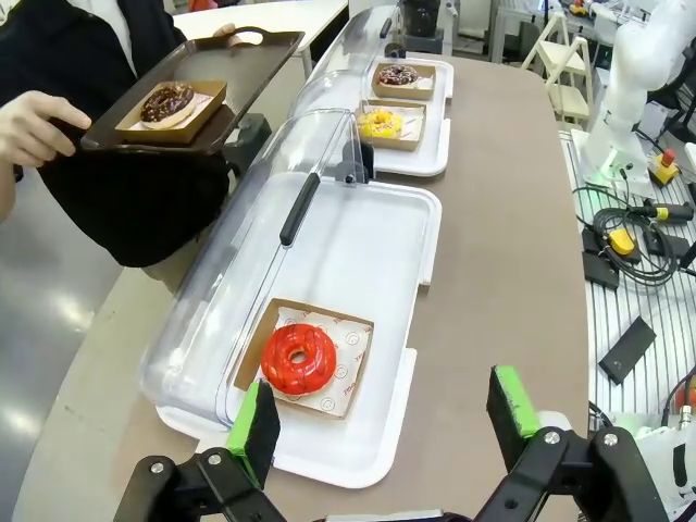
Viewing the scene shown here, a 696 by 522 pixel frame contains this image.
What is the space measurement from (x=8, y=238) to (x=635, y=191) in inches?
132.08

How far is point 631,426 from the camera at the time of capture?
50.7 centimetres

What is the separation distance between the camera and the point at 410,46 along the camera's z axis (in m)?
2.172

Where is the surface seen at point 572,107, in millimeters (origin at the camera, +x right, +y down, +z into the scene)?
(1132, -800, 1643)

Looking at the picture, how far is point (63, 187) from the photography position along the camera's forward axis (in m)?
0.568

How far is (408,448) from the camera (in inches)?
16.72

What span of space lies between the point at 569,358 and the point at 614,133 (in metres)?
0.654

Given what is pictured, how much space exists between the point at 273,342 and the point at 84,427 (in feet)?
4.658

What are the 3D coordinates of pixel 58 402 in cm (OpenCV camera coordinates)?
(-129.5, 61.2, 135.1)

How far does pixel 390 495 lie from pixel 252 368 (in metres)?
0.227

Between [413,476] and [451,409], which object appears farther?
[451,409]

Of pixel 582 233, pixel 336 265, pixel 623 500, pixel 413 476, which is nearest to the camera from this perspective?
pixel 623 500

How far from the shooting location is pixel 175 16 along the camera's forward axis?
1.490 metres

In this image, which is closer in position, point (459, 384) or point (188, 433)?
point (188, 433)

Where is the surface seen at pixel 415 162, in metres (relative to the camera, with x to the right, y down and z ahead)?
(0.123, -0.185, 0.681)

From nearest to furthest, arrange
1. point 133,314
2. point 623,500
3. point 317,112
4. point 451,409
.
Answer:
point 623,500
point 451,409
point 317,112
point 133,314

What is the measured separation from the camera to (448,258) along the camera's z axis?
0.577 m

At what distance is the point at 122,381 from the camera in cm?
141.8

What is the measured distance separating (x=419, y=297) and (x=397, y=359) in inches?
4.04

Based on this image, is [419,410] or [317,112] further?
[317,112]

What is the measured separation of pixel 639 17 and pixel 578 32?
0.484 metres

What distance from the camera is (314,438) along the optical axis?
43.1 centimetres

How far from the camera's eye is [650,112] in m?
1.580
